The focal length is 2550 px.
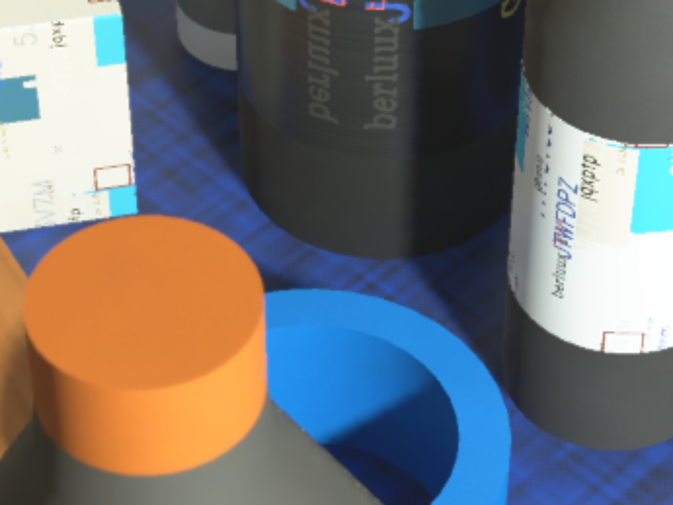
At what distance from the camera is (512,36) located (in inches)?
28.29

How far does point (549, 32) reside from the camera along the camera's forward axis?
0.618 m

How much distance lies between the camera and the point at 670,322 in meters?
0.672

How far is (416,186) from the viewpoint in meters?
0.738

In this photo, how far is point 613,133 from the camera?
62.3 centimetres

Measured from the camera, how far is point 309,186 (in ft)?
2.444

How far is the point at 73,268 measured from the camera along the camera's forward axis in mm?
320

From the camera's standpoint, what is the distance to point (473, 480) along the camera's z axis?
0.636m
